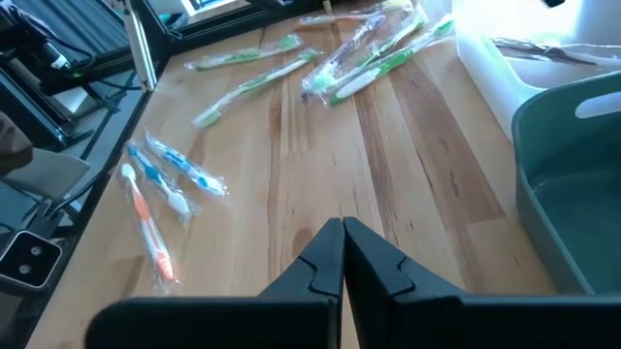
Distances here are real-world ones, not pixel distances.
dist the spot at pixel x=332, y=260 to the spot at pixel x=534, y=229	7.0 inches
the spot at pixel x=332, y=260 depth (from camera)	2.8 inches
the spot at pixel x=221, y=105 farther than the spot at pixel x=578, y=106 by	8.9 inches
the spot at pixel x=279, y=127 camera depth	14.2 inches
depth of the spot at pixel x=534, y=229	7.5 inches
spatial distance the spot at pixel x=221, y=105 to the spot at pixel x=70, y=103	113.6 inches
